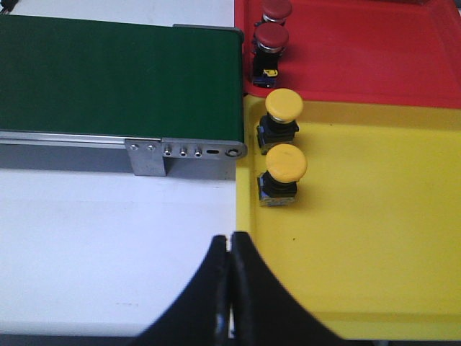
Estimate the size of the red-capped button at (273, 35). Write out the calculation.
Physical size ≈ 3.7 cm
Edges: (255, 35), (288, 35)
Size in pixels = 288 - 255 = 33 px
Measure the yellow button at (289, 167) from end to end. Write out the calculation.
Physical size ≈ 3.7 cm
Edges: (271, 148), (300, 178)
Size in pixels = √((300 - 271)² + (178 - 148)²) = 42 px
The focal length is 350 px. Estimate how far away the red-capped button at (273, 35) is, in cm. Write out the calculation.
Depth = focal length · physical size / size in pixels = 350 · 3.7 / 33 = 39.2 cm
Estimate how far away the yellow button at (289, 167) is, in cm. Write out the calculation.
Depth = focal length · physical size / size in pixels = 350 · 3.7 / 42 = 30.8 cm
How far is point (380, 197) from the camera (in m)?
0.39
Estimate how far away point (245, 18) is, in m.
0.49
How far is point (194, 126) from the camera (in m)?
0.34
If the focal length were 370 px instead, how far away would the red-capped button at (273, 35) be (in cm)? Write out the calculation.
Depth = focal length · physical size / size in pixels = 370 · 3.7 / 33 = 41.5 cm
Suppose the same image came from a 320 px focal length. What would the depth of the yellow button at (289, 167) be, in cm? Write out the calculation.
Depth = focal length · physical size / size in pixels = 320 · 3.7 / 42 = 28.2 cm
